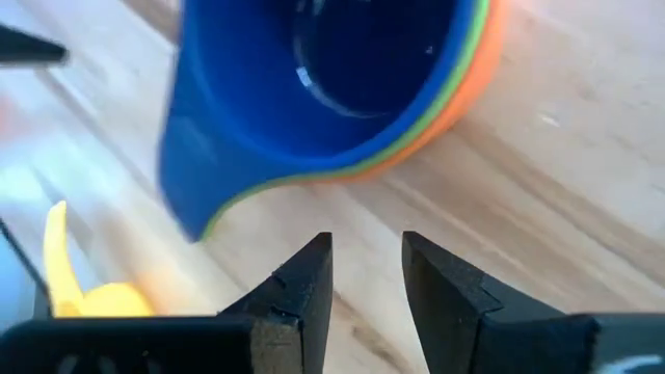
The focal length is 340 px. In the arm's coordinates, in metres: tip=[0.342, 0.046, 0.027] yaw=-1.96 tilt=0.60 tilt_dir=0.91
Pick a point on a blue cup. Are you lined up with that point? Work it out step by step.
Blue cup: pixel (313, 76)
Going straight down, the gripper lands at: (411, 218)
Gap right in the image ≈ -0.034 m
Gap up in the image ≈ 0.055 m
Image right, in the arm's axes = (cos(yaw), sin(yaw)) = (cos(-1.96), sin(-1.96)) = (-0.379, -0.925)
Image up, in the arm's axes = (-sin(yaw), cos(yaw)) = (0.925, -0.379)
Move = gap right × image right + gap up × image up = -0.034 × (-0.379, -0.925) + 0.055 × (0.925, -0.379) = (0.064, 0.011) m
Target = tip + move = (0.342, 0.046) + (0.064, 0.011) = (0.406, 0.057) m
Distance to move = √(0.064² + 0.011²) = 0.065 m
Lined up (within 0.02 m)? 0.065 ≥ 0.02, so no
